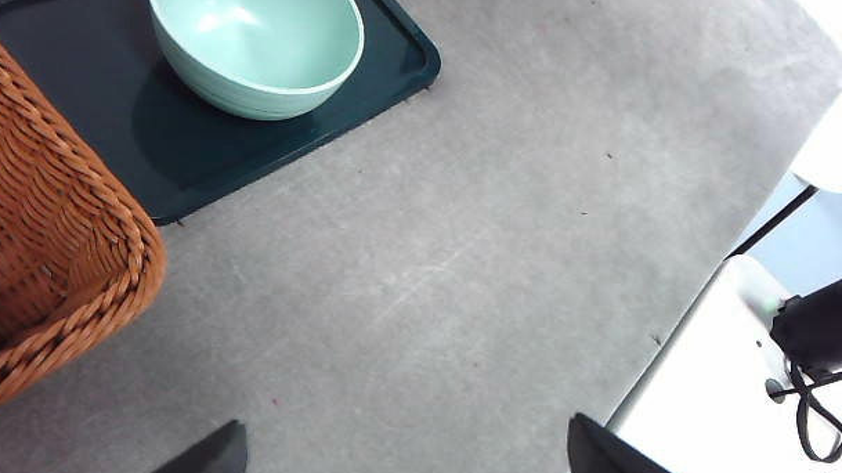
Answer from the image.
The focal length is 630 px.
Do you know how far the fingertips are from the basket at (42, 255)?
9.7 in
